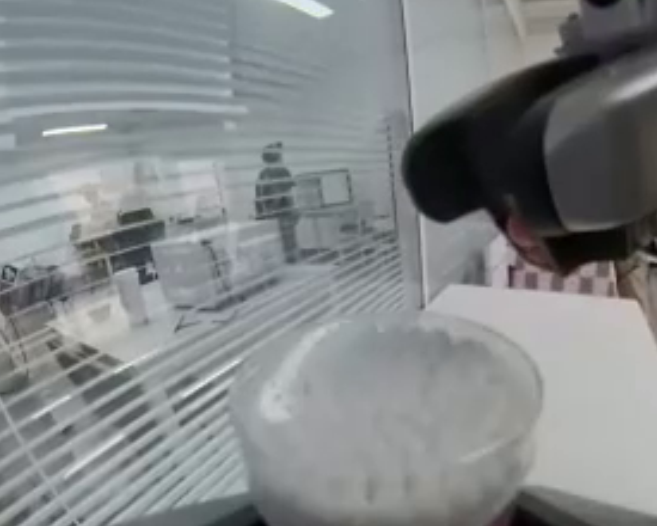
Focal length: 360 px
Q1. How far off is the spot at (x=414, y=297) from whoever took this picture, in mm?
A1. The distance between the lens and the spot at (x=414, y=297) is 974mm.

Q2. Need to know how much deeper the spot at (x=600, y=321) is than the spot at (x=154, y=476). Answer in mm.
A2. Along the viewing axis, the spot at (x=600, y=321) lies beyond the spot at (x=154, y=476) by 371mm.

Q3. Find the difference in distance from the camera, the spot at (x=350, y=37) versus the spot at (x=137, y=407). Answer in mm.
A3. Depth-wise, the spot at (x=350, y=37) exceeds the spot at (x=137, y=407) by 306mm.

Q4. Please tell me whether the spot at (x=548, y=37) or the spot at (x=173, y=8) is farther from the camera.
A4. Between the spot at (x=548, y=37) and the spot at (x=173, y=8), the greater distance from the camera belongs to the spot at (x=548, y=37).

